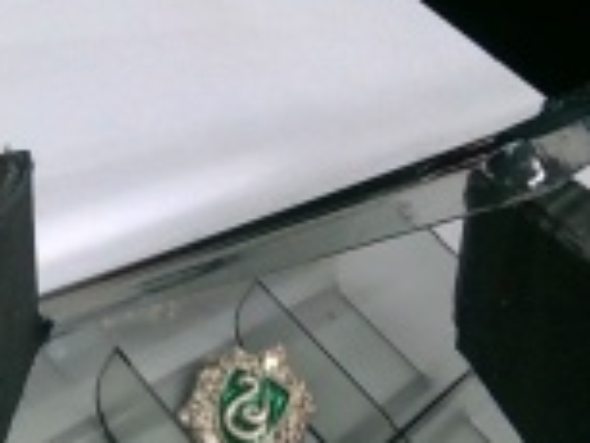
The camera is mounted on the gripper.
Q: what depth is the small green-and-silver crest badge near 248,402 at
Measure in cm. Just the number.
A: 23.9
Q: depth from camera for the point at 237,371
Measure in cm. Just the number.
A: 24.4
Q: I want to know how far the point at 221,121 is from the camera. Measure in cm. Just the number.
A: 36.2
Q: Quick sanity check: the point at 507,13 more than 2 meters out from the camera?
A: No
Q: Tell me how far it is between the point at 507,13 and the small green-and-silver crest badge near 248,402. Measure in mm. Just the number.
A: 1093
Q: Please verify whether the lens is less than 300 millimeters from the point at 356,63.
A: No
